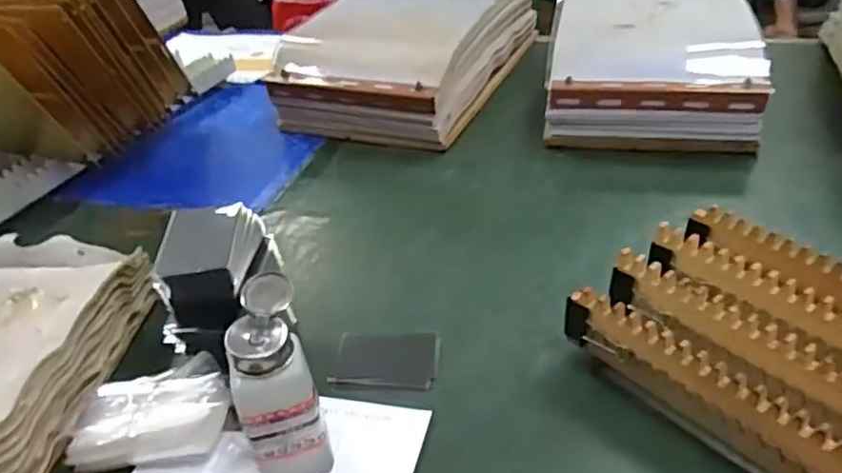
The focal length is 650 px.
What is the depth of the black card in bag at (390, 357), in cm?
57.2
